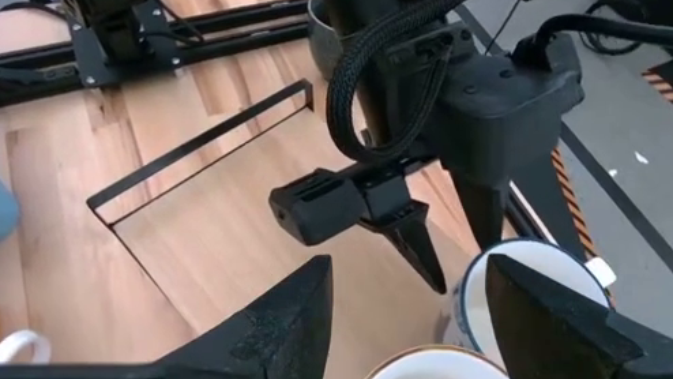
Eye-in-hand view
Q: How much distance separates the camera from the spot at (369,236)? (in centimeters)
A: Roughly 36.4 cm
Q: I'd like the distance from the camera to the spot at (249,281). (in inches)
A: Roughly 13.3 in
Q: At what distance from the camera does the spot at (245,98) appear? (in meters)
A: Roughly 0.628 m
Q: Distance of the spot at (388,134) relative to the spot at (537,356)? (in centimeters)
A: Roughly 16.4 cm
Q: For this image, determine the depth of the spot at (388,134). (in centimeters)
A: Roughly 22.9 cm
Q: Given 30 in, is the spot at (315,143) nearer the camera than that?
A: Yes
